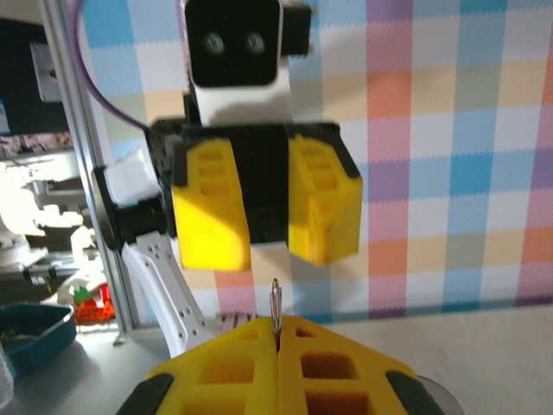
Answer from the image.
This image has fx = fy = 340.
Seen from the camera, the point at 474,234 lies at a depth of 75.1 cm.
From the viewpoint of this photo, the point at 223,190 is 13.1 cm away.
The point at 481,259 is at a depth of 77.0 cm.
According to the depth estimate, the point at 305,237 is 14.5 cm from the camera.
